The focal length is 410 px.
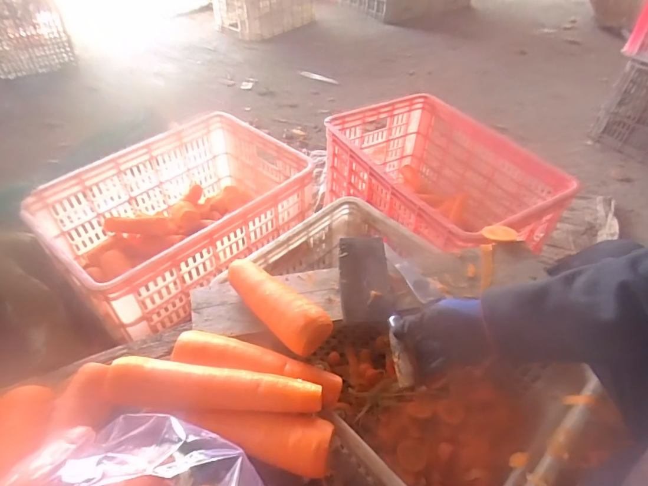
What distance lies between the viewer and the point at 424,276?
0.643 metres

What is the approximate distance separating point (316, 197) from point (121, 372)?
885 millimetres

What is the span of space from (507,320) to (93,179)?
2.832 feet

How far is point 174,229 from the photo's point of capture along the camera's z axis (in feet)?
3.255

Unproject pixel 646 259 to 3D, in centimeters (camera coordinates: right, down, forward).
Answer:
(30.4, 1.5, 38.6)

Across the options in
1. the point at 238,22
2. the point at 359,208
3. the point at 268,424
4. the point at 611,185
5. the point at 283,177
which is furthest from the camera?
the point at 238,22

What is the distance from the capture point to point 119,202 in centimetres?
97.6

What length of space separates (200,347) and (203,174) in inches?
28.11

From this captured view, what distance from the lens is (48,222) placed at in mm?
859

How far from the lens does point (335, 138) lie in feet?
3.275

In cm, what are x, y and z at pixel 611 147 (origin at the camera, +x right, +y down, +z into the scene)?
(101.9, -34.0, 145.0)

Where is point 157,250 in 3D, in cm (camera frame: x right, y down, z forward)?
(-40.1, 1.9, 98.3)

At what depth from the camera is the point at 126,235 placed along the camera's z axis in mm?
955

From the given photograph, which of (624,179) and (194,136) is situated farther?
(624,179)

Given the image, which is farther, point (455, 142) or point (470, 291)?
point (455, 142)

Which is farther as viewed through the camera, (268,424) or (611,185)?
(611,185)

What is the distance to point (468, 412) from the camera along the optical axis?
733mm

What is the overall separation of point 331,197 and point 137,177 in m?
0.496

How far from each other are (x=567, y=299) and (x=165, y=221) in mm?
833

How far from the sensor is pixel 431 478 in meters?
0.695

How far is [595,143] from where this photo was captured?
57.34 inches

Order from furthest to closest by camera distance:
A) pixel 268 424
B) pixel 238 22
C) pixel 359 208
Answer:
pixel 238 22, pixel 359 208, pixel 268 424

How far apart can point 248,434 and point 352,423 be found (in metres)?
0.379
